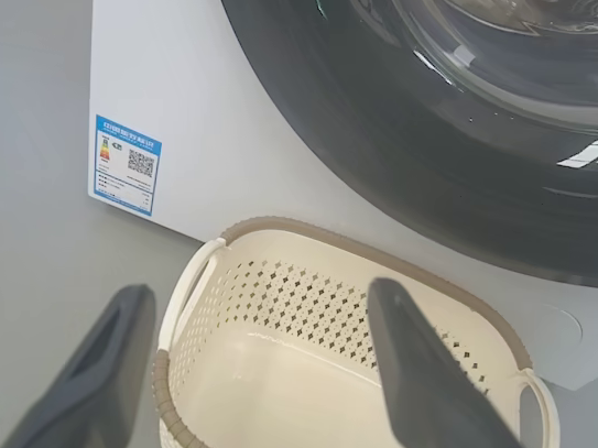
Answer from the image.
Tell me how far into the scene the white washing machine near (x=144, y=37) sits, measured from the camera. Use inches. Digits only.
15.8
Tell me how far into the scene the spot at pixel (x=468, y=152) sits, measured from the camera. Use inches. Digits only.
14.5
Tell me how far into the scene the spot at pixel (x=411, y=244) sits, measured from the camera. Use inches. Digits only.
19.3
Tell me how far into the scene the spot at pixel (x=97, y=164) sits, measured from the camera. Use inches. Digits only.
20.3
